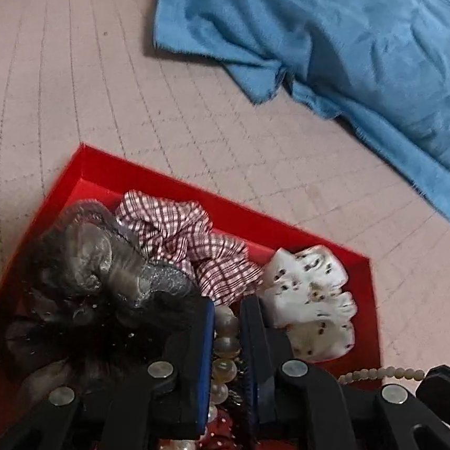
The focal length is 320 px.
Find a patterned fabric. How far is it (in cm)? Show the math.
Position in the image: (174, 232)
Edges: (125, 195), (255, 288)
Size in the image = sqrt((255 - 125)^2 + (288 - 195)^2) = 160 px
Real size ≈ 9.4 cm
Depth = focal length * real size / size in the image = 320 * 9.4 / 160 = 18.8 cm
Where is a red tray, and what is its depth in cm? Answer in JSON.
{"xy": [98, 175], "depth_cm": 20.7}
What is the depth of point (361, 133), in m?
0.435
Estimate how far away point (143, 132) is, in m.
0.270
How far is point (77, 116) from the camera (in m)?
0.250
